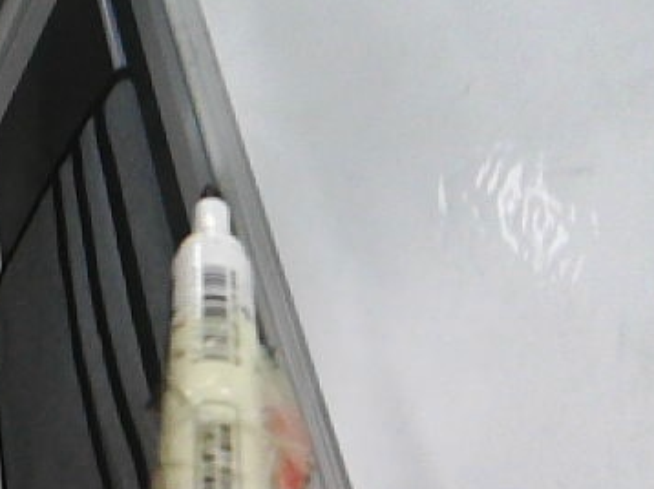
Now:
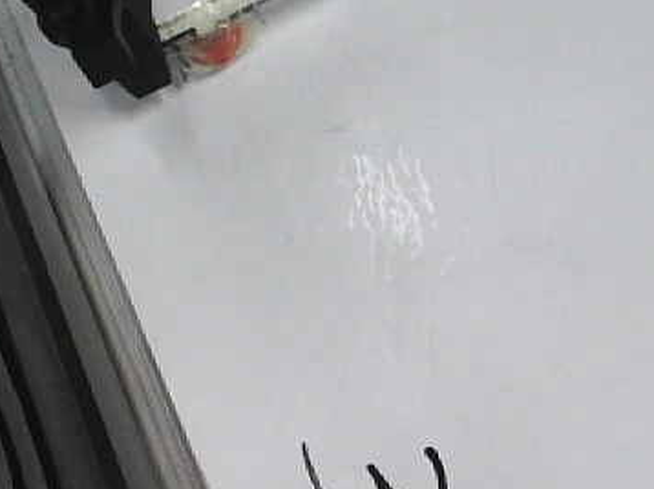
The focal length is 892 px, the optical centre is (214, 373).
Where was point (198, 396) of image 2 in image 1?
[378, 475]
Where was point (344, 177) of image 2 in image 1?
[586, 235]
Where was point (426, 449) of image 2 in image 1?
out of view
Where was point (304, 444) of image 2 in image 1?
out of view
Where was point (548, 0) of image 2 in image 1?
out of view
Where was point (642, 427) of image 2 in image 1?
out of view
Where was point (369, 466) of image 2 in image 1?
out of view
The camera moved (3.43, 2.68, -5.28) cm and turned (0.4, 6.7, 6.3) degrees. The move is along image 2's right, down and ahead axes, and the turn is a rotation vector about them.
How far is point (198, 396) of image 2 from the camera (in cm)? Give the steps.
Same point in image 1: (378, 475)
Lens distortion: small
Without the rotation = (378, 475) rotated by (-0.4, -6.7, -6.3) degrees = (283, 467)
Shift in x = 283 - 198 = 85 px
Pixels from centre = 283 - 214 = 69 px
Depth = (focal length * move right - pixels from centre * move ahead) / shift = (892 * 3.43 - 69 * (-5.28)) / 85 = (3059.56 - (-364.32)) / 85 = 3423.88 / 85 = 40.3 cm
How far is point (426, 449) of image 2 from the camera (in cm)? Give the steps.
Same point in image 1: out of view, so can't triangulate
Depth by eye: about 35.8 cm
